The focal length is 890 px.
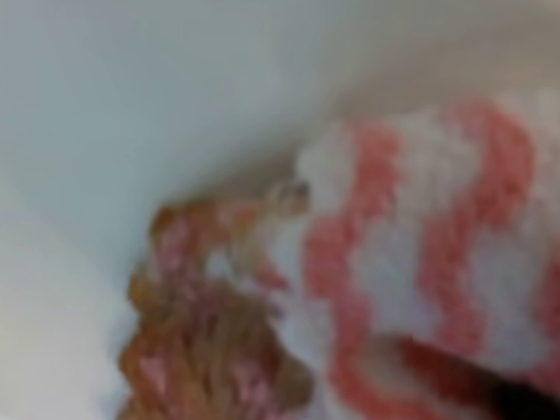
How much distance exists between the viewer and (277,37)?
0.360 feet

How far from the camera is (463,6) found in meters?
0.112

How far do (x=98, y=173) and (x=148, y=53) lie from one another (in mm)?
17

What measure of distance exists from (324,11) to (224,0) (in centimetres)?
1.2

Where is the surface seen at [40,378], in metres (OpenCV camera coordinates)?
(-0.034, 0.024, 0.125)

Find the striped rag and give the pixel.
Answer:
(447, 257)

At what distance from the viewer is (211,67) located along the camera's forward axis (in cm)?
11.0

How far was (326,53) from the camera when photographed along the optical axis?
0.365ft

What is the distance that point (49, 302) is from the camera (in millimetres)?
120

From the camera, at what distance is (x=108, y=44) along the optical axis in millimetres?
107

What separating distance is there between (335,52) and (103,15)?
2.9cm

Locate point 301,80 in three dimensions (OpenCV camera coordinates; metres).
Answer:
(0.003, -0.016, 0.112)

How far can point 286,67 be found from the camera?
111 millimetres

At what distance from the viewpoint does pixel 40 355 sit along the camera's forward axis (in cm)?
12.4
